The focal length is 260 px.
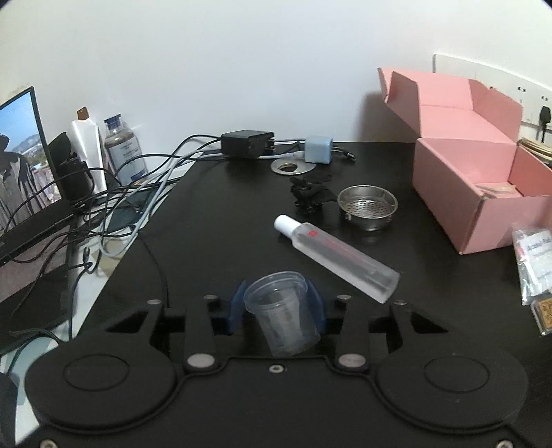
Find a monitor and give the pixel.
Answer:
[21, 179]

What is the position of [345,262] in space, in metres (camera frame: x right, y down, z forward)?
(0.048, 0.026, 0.172)

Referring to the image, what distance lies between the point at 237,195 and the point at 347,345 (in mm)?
244

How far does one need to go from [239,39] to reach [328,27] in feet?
0.463

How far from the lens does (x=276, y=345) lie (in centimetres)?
12.2

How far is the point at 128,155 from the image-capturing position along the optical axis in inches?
16.59

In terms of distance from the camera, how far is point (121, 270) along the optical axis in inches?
8.23

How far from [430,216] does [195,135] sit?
0.401 m

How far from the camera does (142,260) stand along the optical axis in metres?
0.219

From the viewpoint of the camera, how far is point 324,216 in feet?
0.790

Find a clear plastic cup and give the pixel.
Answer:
[281, 312]

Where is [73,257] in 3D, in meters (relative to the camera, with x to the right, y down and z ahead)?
(-0.278, 0.045, 0.270)

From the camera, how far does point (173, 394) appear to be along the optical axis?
4.6 cm

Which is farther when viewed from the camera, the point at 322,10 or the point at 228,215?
the point at 322,10

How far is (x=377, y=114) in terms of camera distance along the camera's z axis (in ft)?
1.237

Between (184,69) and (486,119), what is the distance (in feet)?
1.621

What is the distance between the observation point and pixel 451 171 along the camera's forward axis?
179mm

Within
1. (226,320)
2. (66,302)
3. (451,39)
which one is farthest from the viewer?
(451,39)

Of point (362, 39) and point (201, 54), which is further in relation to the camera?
point (201, 54)
